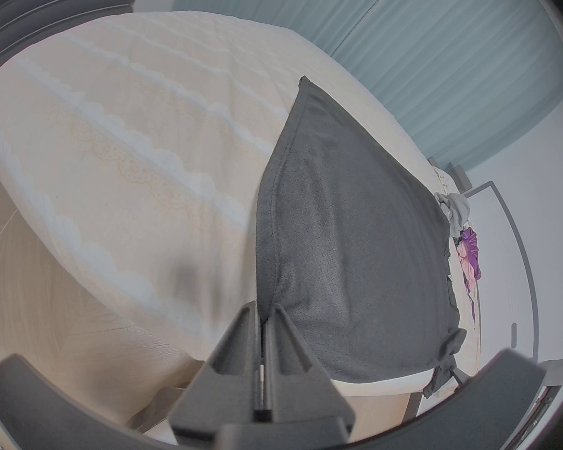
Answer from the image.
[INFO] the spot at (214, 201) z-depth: 11.5 cm
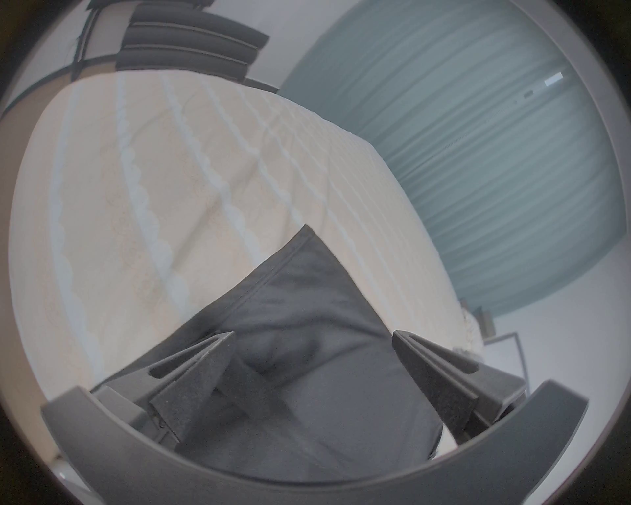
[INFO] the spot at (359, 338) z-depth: 19.1 cm
